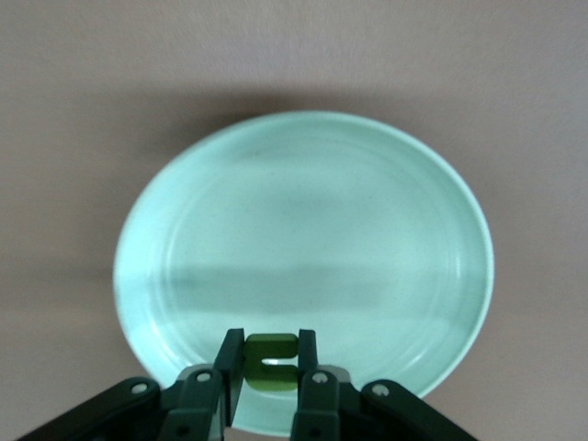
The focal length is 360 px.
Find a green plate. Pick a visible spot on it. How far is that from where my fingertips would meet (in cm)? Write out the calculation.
Where the fingertips would meet: pixel (272, 351), depth ≈ 16.4 cm
Green plate: pixel (323, 222), depth ≈ 19.6 cm
Ahead = object depth - fingertip depth = 19.6 - 16.4 = 3.2 cm
Right of the fingertips ≈ 2.6 cm
Down from the fingertips ≈ -5.9 cm
Total distance = sqrt(ahead^2 + right^2 + down^2) = sqrt(3.2^2 + 2.6^2 + (-5.9)^2) = 7.2 cm
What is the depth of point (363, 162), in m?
0.18
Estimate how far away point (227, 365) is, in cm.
12.9
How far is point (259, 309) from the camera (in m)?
0.21
